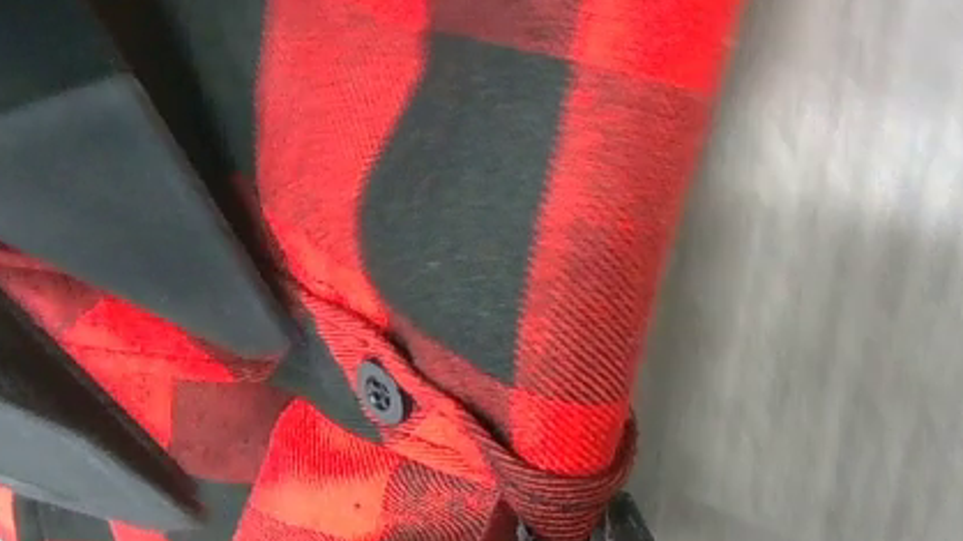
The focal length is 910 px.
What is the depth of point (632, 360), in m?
0.124
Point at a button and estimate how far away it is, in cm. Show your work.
Position in the image: (378, 392)
Edges: (359, 364), (398, 422)
Apparent size = √((398 - 359)² + (422 - 364)²) = 70 px
Real size ≈ 1.2 cm
Depth = focal length × real size / apparent size = 910 × 1.2 / 70 = 15.6 cm
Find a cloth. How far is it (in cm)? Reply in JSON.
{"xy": [457, 44], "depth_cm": 13.0}
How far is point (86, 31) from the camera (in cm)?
14.7
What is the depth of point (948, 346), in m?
0.125
